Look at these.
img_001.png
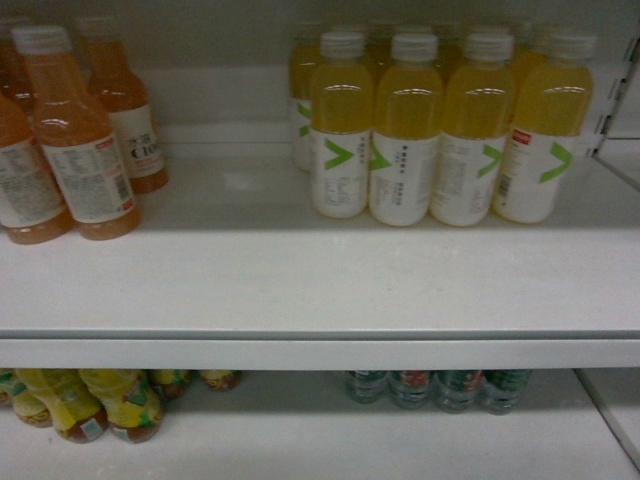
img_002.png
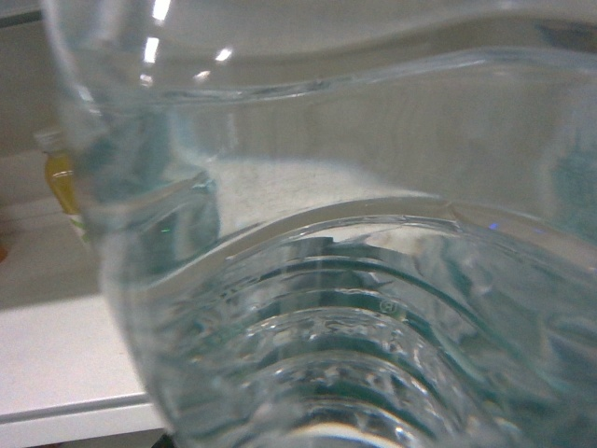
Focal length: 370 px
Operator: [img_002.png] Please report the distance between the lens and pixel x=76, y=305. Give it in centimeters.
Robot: Approximately 44 cm.
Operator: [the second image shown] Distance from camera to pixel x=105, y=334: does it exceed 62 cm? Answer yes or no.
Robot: no
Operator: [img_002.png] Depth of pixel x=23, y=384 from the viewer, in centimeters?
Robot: Depth: 35 cm.
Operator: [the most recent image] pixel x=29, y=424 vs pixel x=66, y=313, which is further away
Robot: Pixel x=66, y=313 lies farther out.
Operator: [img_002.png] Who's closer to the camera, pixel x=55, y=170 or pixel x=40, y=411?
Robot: It's pixel x=40, y=411.
